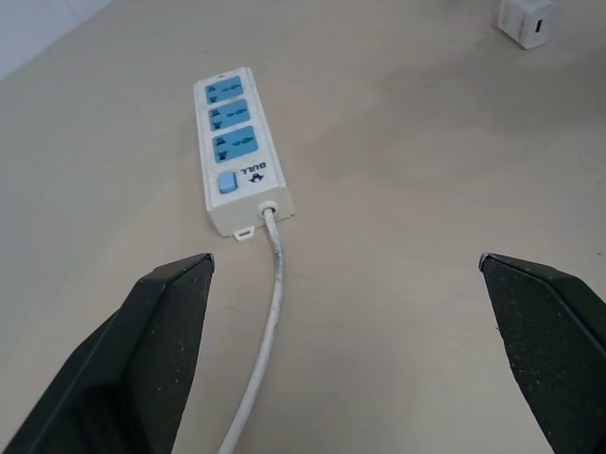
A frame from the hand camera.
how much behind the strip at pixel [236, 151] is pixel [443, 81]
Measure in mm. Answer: 66 millimetres
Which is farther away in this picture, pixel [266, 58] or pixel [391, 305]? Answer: pixel [266, 58]
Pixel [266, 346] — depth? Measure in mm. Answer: 233 millimetres
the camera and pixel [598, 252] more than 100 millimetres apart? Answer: yes
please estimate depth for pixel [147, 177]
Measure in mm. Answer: 363 millimetres
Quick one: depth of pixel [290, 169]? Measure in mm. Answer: 328 millimetres
